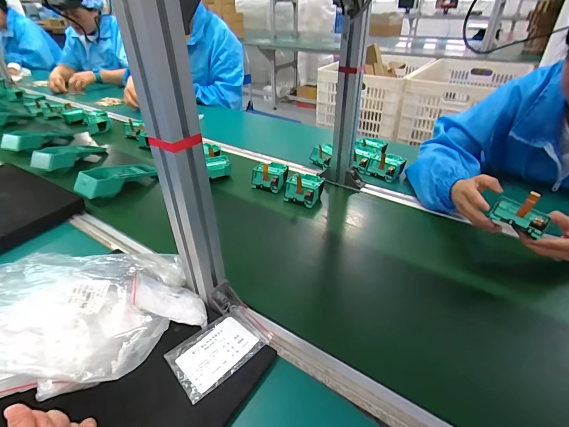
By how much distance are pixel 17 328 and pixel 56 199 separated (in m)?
0.39

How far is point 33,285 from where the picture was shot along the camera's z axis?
417 millimetres

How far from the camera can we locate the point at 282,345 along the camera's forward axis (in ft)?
1.38

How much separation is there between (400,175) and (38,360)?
0.77 metres

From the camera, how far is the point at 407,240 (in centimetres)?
64.6

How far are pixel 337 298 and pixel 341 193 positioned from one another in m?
0.27

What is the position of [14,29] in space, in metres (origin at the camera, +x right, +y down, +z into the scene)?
(-1.710, -1.163, 2.000)

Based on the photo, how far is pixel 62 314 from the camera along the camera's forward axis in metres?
0.39

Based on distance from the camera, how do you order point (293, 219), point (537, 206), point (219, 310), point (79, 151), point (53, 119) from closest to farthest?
point (219, 310) → point (293, 219) → point (537, 206) → point (79, 151) → point (53, 119)

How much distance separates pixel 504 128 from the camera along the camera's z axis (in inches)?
27.53

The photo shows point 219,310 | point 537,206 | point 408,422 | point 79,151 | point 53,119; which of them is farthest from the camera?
point 53,119

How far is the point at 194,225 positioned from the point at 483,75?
193.8 centimetres

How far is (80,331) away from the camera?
0.38m

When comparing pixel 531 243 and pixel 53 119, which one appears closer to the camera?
pixel 531 243

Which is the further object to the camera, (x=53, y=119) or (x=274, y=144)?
(x=274, y=144)

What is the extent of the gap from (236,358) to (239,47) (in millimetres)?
1274

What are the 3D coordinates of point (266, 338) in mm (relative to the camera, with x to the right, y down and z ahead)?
(-23, 163, 412)

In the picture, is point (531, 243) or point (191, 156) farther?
point (531, 243)

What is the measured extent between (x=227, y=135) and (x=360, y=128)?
681mm

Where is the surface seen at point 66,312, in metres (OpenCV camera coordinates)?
(-0.268, 0.122, 0.388)

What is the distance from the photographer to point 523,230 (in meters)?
0.49

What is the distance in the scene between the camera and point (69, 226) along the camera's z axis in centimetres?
64.7

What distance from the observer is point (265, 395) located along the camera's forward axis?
1.188 ft
